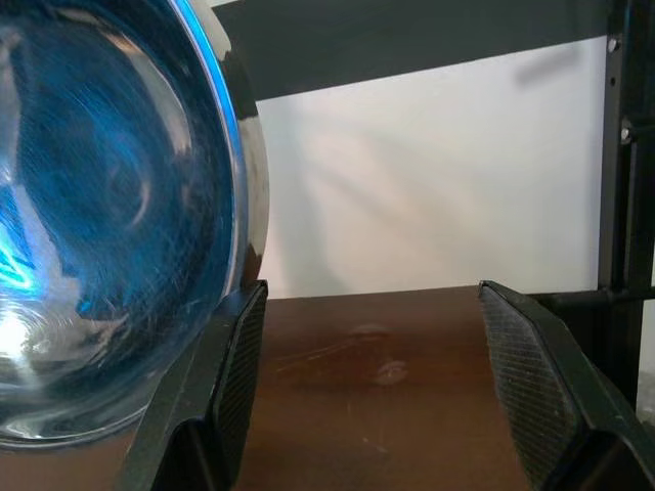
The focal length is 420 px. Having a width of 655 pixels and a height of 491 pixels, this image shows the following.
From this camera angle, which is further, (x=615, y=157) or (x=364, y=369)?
(x=615, y=157)

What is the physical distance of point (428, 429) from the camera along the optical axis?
0.35 meters

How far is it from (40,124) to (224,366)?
135 millimetres

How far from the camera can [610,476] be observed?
2.56 inches

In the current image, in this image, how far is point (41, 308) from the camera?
0.521 ft

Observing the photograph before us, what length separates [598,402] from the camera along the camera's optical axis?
66 millimetres

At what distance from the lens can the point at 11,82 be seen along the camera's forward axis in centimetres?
15.3

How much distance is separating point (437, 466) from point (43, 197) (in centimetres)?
30.6

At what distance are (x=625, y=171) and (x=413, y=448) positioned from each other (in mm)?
546

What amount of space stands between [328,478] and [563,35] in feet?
2.33

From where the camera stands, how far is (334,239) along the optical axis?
880 millimetres

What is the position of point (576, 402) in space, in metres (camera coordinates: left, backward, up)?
(-0.040, -0.068, -0.027)

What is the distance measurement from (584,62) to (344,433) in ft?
2.31

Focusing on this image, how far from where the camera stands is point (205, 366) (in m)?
0.08

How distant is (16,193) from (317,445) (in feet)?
0.96

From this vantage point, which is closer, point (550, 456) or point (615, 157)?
point (550, 456)

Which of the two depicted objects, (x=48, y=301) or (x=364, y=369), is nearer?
(x=48, y=301)

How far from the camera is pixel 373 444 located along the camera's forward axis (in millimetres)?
340

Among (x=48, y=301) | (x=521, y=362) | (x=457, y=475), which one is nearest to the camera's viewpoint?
(x=521, y=362)

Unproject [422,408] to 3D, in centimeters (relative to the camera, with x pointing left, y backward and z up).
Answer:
(-8.3, -37.1, -15.4)

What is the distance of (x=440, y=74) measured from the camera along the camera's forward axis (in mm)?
735

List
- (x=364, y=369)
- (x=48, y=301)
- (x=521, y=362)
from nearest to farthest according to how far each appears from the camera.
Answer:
(x=521, y=362) < (x=48, y=301) < (x=364, y=369)

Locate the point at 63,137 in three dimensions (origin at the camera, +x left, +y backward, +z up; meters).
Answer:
(0.099, -0.154, 0.037)
